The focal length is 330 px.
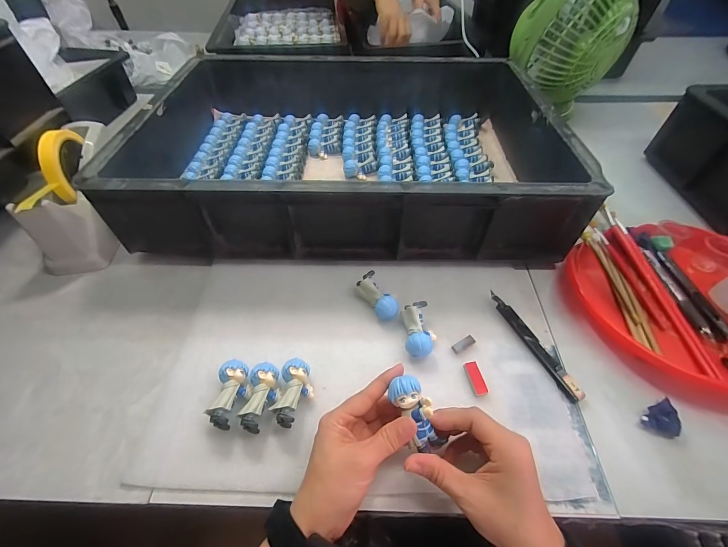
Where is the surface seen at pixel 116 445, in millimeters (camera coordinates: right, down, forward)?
(-231, 161, 308)

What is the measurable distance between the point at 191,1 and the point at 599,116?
2.510 metres

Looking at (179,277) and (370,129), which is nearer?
(179,277)

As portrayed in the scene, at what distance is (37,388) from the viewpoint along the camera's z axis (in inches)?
13.55

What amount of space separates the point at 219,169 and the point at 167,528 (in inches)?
28.79

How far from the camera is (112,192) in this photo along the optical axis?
0.358m

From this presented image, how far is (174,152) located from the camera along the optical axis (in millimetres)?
517

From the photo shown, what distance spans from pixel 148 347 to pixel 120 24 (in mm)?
2302

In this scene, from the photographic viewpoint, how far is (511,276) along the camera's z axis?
1.434 ft

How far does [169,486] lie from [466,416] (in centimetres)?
26.3

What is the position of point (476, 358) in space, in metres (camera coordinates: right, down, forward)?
(0.122, 0.092, 0.360)

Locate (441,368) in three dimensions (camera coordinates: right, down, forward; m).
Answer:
(0.083, 0.102, 0.356)

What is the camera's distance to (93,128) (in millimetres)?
483

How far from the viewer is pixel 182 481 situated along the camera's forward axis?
0.955 feet

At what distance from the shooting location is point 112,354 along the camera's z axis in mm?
364

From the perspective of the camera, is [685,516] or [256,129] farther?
[256,129]

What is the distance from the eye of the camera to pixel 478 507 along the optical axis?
24.2 cm

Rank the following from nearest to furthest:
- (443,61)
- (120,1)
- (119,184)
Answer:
(119,184)
(443,61)
(120,1)

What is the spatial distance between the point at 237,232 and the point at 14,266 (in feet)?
1.016

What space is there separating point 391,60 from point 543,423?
0.621 metres

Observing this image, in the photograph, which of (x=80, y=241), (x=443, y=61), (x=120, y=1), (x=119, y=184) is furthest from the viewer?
(x=120, y=1)

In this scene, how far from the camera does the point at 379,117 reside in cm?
66.7
